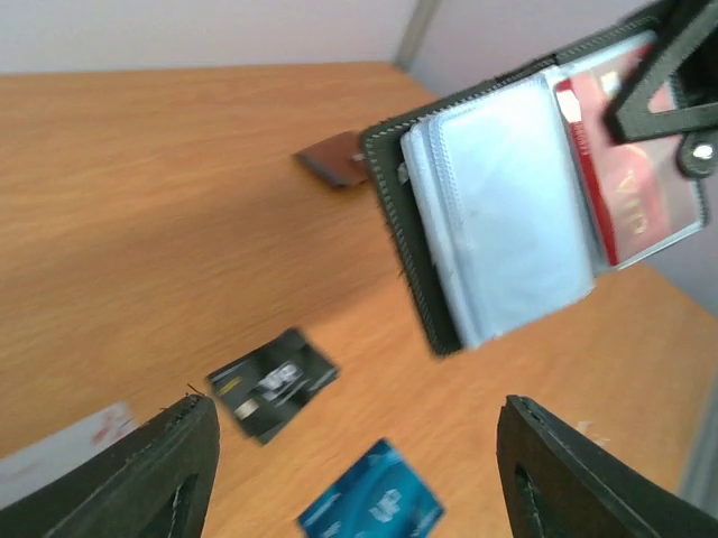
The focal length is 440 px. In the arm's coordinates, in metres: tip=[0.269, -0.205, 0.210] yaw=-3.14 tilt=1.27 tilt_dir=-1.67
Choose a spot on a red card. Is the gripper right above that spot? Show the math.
Red card: at (634, 191)
Where the gripper would land: below the image
Offset right in the image ≈ 0.116 m
Offset up in the image ≈ 0.113 m
Image right, in the arm's axes = (cos(yaw), sin(yaw)) = (cos(-3.14), sin(-3.14)) = (-1.000, -0.002)
Image up, in the arm's axes = (-sin(yaw), cos(yaw)) = (0.002, -1.000)
Move = offset right · image right + offset up · image up = 0.116 · (-1.000, -0.002) + 0.113 · (0.002, -1.000) = (-0.116, -0.113) m
New position = tip + move = (0.269, -0.205) + (-0.116, -0.113) = (0.153, -0.318) m
Distance to move = √((-0.116)² + (-0.113)²) = 0.162 m
Lined up (within 0.02 m)? 0.162 ≥ 0.02, so no
